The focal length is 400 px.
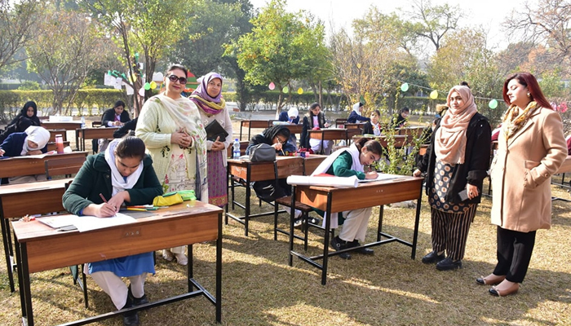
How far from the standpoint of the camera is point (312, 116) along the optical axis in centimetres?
1027

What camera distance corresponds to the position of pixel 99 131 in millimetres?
8250

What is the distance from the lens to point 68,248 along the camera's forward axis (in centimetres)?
219

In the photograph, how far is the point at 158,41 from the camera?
36.9 feet

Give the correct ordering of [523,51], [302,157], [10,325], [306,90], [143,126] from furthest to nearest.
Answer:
[306,90], [523,51], [302,157], [143,126], [10,325]

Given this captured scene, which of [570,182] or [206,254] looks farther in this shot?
[570,182]

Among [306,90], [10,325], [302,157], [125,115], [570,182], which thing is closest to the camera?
[10,325]

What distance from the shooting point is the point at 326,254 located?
341 centimetres

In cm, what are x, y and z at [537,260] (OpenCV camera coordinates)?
(263, 102, 415)

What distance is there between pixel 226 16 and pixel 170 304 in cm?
3037

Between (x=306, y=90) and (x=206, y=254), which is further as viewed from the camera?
(x=306, y=90)

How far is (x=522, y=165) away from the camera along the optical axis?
3.08m

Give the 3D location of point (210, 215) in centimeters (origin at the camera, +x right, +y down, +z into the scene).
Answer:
(-50, 35, 265)

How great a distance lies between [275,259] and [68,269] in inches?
75.0

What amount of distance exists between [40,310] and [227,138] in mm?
2261

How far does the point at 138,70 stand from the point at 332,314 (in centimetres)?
1144

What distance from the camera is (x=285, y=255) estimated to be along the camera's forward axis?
4.09 m

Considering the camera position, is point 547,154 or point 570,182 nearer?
point 547,154

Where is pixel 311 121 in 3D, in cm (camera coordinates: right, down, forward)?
(66, -106, 1026)

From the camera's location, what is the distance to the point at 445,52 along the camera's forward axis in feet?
78.4

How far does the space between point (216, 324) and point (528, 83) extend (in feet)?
9.68

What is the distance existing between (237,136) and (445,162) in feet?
38.7

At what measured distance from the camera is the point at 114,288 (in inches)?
103
